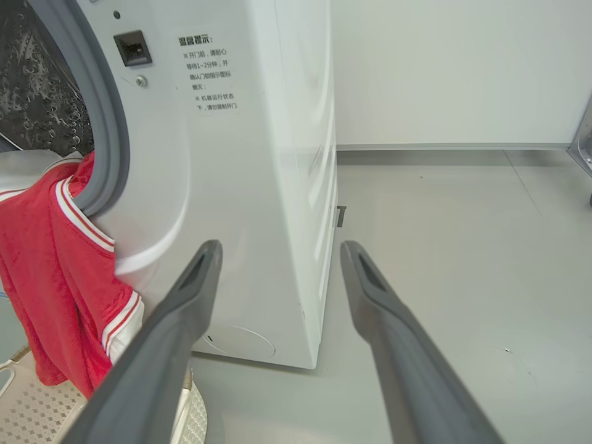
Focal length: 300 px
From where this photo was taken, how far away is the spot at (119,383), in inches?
2 in
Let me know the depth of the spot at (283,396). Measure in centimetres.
46 cm
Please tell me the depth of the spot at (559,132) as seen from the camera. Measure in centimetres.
83 cm
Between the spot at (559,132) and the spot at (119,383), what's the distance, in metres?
1.08 m
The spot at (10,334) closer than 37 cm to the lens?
no
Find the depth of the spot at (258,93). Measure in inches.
8 in
